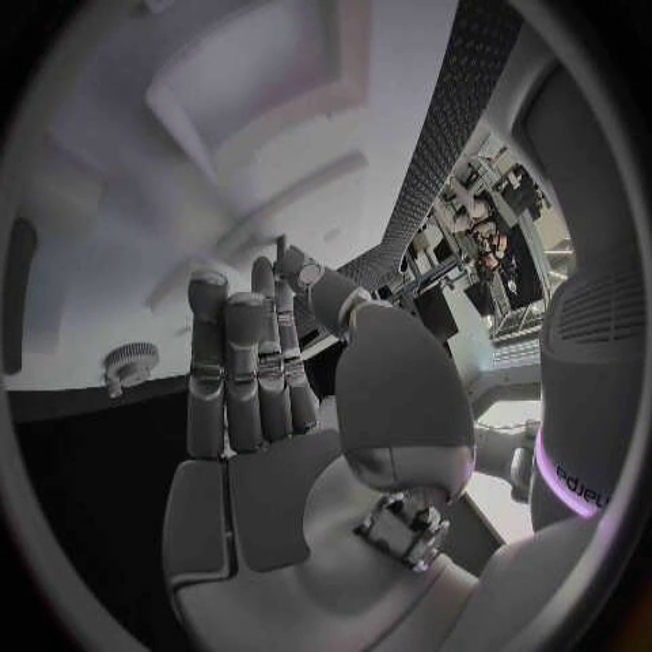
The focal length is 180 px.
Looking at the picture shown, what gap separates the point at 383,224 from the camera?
206mm

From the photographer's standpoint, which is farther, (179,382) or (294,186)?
(179,382)

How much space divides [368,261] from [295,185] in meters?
0.237

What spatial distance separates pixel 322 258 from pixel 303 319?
238 millimetres

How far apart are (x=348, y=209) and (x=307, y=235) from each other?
3.7 cm

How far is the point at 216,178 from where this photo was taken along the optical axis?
0.066 metres

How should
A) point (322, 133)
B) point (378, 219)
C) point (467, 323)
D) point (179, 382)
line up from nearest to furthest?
1. point (322, 133)
2. point (378, 219)
3. point (179, 382)
4. point (467, 323)

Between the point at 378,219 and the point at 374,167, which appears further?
the point at 378,219

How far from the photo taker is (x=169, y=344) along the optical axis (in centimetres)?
15.9

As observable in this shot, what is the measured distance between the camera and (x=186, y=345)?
7.44 inches

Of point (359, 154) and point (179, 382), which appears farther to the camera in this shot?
point (179, 382)

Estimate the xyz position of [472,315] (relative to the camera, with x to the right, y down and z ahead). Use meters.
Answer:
(2.431, -0.118, 2.358)

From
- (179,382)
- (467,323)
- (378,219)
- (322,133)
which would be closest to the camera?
(322,133)

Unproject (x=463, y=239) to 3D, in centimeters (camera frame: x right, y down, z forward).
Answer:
(195.7, -94.0, 195.7)

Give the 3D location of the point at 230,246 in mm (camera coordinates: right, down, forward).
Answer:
(-61, -42, 108)

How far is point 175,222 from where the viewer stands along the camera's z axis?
0.069 meters

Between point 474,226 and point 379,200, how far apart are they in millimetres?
2613

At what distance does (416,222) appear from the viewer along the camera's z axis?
0.256 metres

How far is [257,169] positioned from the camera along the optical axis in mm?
74

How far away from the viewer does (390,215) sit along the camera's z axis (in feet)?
0.624

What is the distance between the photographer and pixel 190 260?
96 millimetres

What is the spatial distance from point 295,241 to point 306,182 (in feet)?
0.144

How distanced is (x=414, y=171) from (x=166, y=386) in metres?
0.455
